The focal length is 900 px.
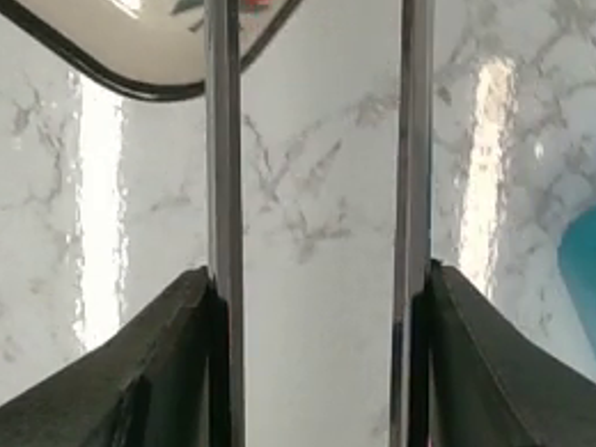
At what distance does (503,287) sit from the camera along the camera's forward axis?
39.0cm

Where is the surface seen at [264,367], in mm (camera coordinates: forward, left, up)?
(395, 14, -62)

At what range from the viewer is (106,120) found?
0.357 m

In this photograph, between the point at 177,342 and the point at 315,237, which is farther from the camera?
the point at 315,237

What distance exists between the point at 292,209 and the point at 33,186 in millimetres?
105

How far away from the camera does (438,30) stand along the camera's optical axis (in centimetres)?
35.3

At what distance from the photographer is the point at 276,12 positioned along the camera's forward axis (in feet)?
1.084

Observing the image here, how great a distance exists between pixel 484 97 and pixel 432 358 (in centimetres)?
24.1

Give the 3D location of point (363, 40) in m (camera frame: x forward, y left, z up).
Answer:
(0.353, -0.026, 0.073)

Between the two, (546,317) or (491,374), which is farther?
(546,317)

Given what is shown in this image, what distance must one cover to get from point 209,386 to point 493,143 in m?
0.259

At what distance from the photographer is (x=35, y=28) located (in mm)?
326

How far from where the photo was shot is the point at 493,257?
0.385 metres

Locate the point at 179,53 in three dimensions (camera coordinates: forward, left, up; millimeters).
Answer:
(342, 45, 65)

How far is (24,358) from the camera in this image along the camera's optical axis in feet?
1.268

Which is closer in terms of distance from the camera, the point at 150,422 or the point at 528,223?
the point at 150,422

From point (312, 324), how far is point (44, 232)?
0.118 metres

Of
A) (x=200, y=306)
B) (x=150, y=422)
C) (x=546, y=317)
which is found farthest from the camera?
(x=546, y=317)

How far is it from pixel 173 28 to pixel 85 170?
0.068 m

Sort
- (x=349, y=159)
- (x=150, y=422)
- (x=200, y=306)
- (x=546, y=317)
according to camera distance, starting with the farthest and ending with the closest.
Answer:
(x=546, y=317), (x=349, y=159), (x=200, y=306), (x=150, y=422)

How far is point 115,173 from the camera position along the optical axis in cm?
36.4

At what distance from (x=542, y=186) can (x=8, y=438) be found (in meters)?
0.323

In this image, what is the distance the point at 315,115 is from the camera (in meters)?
0.361
